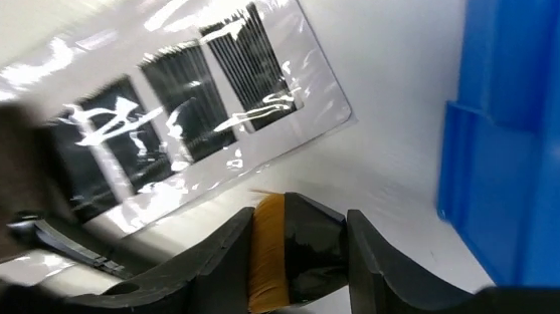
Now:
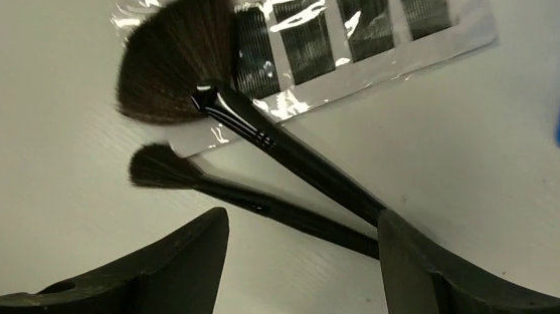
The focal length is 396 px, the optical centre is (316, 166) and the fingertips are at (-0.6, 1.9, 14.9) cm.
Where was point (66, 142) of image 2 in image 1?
out of view
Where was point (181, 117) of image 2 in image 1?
[3, 257]
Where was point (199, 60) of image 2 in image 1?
[8, 193]
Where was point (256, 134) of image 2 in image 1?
[97, 260]
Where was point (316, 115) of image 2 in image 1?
[167, 223]
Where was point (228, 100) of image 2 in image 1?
[55, 230]
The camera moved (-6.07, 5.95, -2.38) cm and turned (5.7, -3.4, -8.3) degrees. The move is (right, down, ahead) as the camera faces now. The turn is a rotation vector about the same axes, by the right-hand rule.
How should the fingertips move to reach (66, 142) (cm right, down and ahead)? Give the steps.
In image 1: out of view, so can't triangulate
Depth by eye ~ 21.1 cm
Right of the camera ~ -13.5 cm
Down from the camera ~ -1.3 cm
From the fingertips = (right, down, depth) - fingertips = (-13.5, -1.3, 21.1) - (-0.6, 1.9, 14.9) = (-12.9, -3.2, 6.2) cm
Between the fingers? no
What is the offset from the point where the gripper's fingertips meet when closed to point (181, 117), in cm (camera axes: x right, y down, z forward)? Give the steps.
In image 1: (3, 257)
Lens distortion: small
Corrected for the turn = (3, 257) rotated by (-5.7, 3.4, 8.3) degrees = (21, 250)
Disparity in x = 21 - 181 = -160 px
Pixels from centre = 21 - 316 = -295 px
Depth = (focal length * move right - pixels from centre * move ahead) / disparity = (396 * (-6.07) - (-295) * (-2.38)) / (-160) = (-2403.72 - 702.1) / (-160) = -3105.82 / (-160) = 19.4 cm
Right of the camera = (x - centre x) * depth / focal length = (181 - 316) * 19.4 / 396 = -6.6 cm
Down from the camera = (y - centre y) * depth / focal length = (117 - 166) * 19.4 / 396 = -2.4 cm
From the fingertips = (right, down, depth) - fingertips = (-6.6, -2.4, 19.4) - (-0.6, 1.9, 14.9) = (-6.0, -4.3, 4.5) cm
Between the fingers? no
